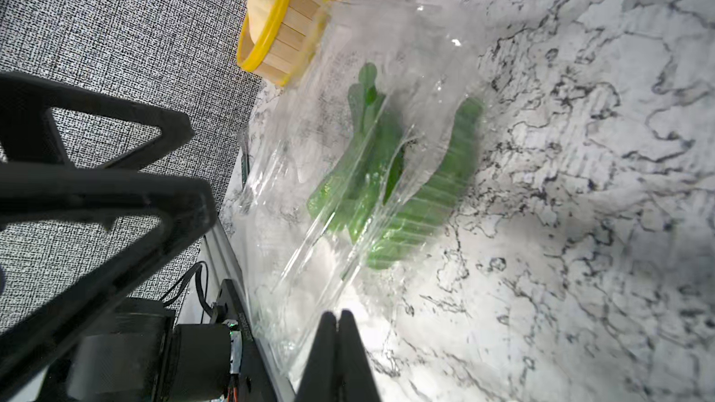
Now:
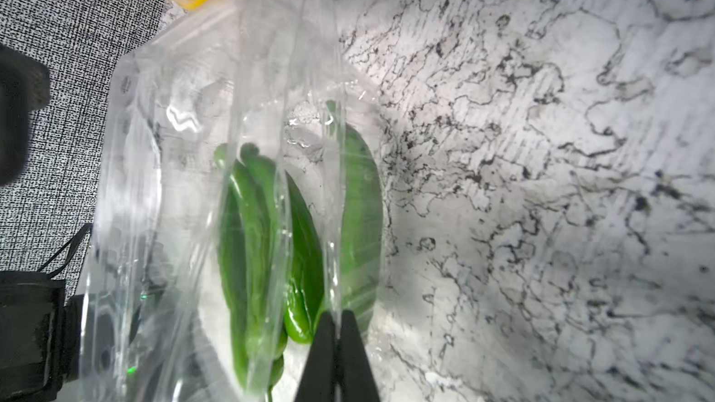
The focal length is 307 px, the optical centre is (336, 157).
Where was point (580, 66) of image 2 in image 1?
[633, 80]
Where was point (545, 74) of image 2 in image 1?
[599, 92]
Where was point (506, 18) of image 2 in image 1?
[555, 51]
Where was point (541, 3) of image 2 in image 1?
[587, 33]
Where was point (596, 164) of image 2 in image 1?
[665, 168]
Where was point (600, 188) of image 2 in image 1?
[674, 191]
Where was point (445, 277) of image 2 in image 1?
[519, 297]
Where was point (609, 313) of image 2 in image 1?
[708, 323]
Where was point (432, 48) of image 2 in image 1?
[488, 85]
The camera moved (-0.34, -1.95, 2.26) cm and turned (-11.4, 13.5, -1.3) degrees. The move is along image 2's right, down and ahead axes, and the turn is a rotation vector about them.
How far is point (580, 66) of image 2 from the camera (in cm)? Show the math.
Match in image 1: (633, 80)
Lens distortion: small
With the camera's turn undone = (633, 80) rotated by (11.4, -13.5, 1.3) degrees = (532, 36)
Parallax in x = 532 − 580 = -48 px
Pixels from centre = 532 − 336 = 196 px
Depth = (focal length × move right − pixels from centre × move ahead) ÷ parallax = (307 × (-0.34) − 196 × 2.26) ÷ (-48) = (-104.38 − 442.96) ÷ (-48) = -547.34 ÷ (-48) = 11.4 cm
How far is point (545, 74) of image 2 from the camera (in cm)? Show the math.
Match in image 1: (599, 92)
Lens distortion: small
With the camera's turn undone = (599, 92) rotated by (11.4, -13.5, 1.3) degrees = (505, 45)
Parallax in x = 505 − 545 = -40 px
Pixels from centre = 505 − 336 = 169 px
Depth = (focal length × move right − pixels from centre × move ahead) ÷ parallax = (307 × (-0.34) − 169 × 2.26) ÷ (-40) = (-104.38 − 381.94) ÷ (-40) = -486.32 ÷ (-40) = 12.2 cm
